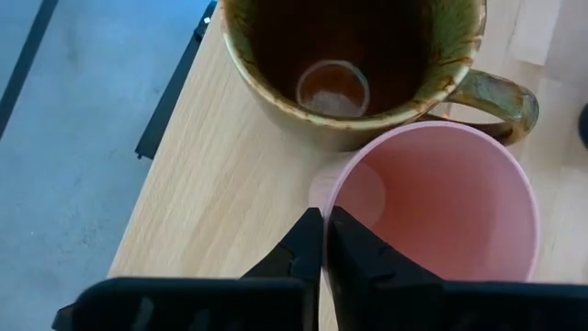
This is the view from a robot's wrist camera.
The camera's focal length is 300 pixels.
For this frame, decide whether the end effector is aligned with the mustard-brown mug to within 2.7cm. Write 1 for yes and 0 for no.
0

How deep is the mustard-brown mug relative to the fingertips, in the gripper's pointing direction?
About 13.3cm

